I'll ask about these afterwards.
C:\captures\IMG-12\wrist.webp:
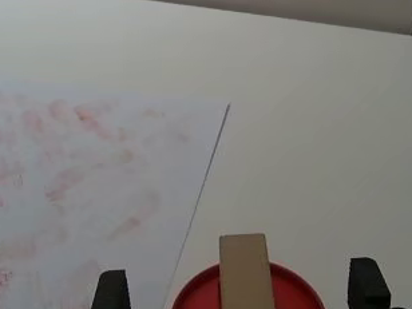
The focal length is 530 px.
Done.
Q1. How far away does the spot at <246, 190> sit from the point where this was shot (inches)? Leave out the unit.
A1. 11.2

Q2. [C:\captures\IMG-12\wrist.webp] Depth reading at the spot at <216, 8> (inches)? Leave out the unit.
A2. 18.3

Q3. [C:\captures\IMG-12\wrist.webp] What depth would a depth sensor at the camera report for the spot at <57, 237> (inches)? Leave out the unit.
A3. 10.3

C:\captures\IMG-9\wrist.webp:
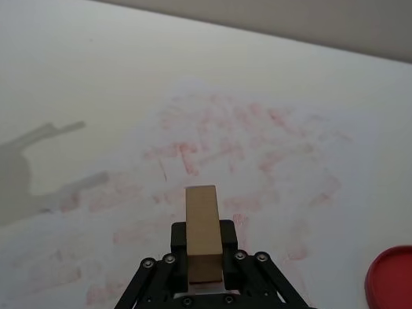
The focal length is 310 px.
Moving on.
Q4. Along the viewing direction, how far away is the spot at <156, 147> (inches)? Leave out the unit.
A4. 10.6

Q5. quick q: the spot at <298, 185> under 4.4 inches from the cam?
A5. no

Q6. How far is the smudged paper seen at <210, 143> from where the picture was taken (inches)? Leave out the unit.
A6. 10.8

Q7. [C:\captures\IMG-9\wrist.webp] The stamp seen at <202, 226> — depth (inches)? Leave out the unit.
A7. 6.5

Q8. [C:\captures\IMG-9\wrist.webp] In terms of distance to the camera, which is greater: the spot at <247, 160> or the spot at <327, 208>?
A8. spot at <247, 160>

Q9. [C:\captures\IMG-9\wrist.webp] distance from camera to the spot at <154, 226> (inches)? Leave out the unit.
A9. 8.3

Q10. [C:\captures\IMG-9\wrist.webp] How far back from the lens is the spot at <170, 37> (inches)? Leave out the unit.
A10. 17.4

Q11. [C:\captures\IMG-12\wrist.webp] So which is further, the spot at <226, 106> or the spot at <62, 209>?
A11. spot at <226, 106>

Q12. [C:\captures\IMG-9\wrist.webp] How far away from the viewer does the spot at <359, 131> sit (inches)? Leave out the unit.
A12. 11.2

